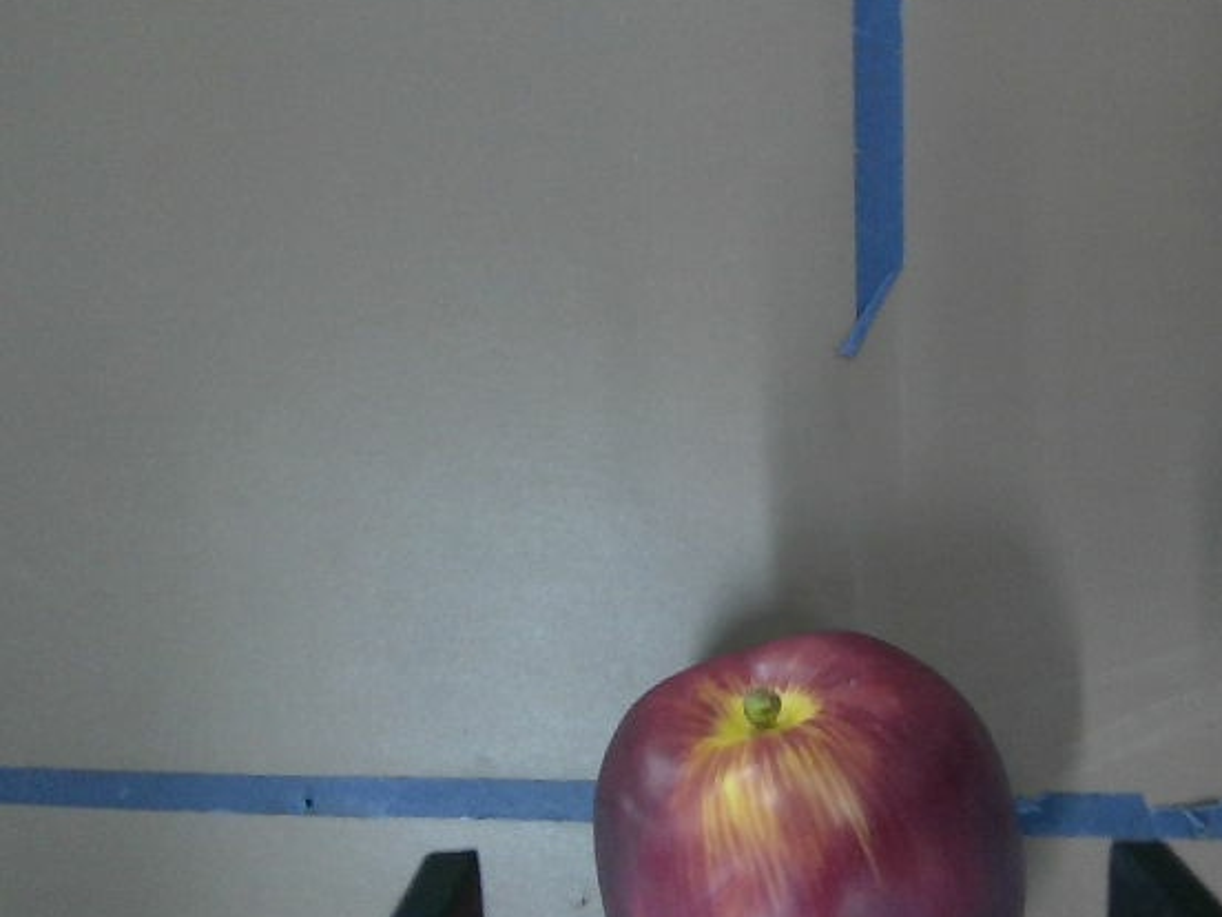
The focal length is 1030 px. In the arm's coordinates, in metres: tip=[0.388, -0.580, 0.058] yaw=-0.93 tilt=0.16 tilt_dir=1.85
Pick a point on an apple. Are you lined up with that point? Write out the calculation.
Apple: at (809, 847)
Going straight down, the gripper lands at: (788, 869)
Gap right in the picture: about 0.003 m
Gap up in the picture: about 0.004 m
Picture right, in the arm's axes = (cos(yaw), sin(yaw)) = (cos(-0.93), sin(-0.93)) = (0.598, -0.802)
Picture up, in the arm's axes = (-sin(yaw), cos(yaw)) = (0.802, 0.598)
Move = gap right * picture right + gap up * picture up = 0.003 * (0.598, -0.802) + 0.004 * (0.802, 0.598) = (0.005, 0.000) m
Target = tip + move = (0.388, -0.580) + (0.005, 0.000) = (0.393, -0.580) m
Distance to move = sqrt(0.005^2 + 0.000^2) = 0.005 m
Lined up (within 0.02 m)? 0.005 < 0.02, so yes
